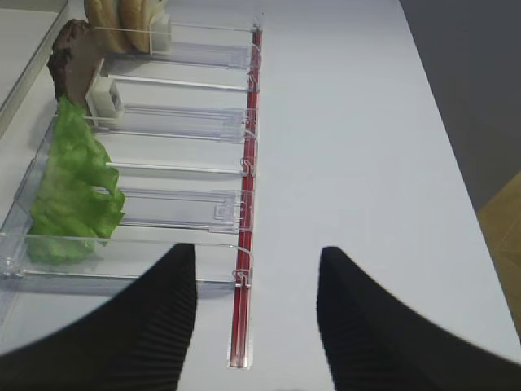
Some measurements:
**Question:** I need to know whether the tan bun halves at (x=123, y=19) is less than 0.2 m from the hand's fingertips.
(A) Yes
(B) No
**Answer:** B

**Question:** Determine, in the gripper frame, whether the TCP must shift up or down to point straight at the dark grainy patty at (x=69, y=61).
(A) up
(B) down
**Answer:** A

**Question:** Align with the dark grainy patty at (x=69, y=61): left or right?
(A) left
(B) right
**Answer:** A

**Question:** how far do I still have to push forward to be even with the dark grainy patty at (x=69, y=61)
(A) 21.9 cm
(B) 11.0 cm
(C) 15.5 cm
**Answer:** A

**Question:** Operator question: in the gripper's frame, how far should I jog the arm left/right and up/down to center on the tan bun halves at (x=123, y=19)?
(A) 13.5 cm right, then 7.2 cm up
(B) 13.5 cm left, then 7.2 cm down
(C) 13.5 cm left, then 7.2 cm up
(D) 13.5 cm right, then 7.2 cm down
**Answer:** C

